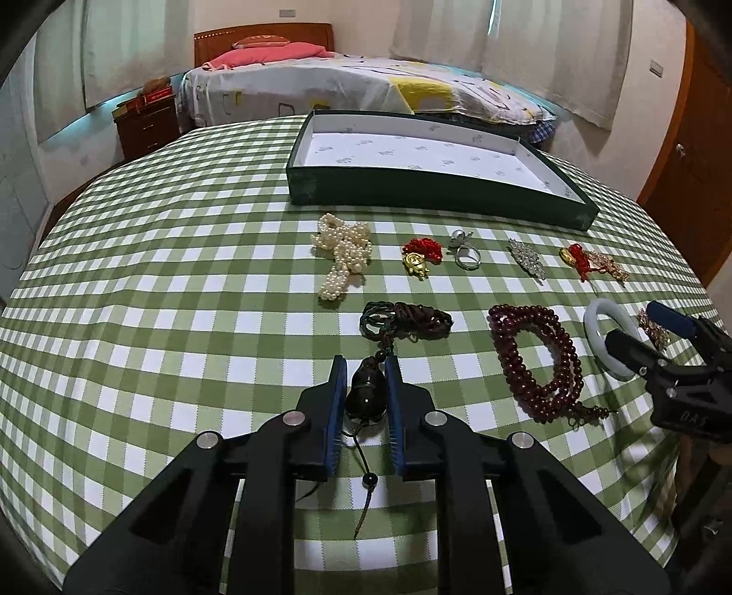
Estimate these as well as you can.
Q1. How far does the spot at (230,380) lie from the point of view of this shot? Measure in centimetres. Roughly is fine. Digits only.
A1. 12

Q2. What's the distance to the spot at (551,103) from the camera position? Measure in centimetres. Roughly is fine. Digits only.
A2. 110

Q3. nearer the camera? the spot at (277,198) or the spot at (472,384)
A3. spot at (472,384)

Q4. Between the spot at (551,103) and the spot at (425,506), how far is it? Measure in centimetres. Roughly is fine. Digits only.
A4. 190

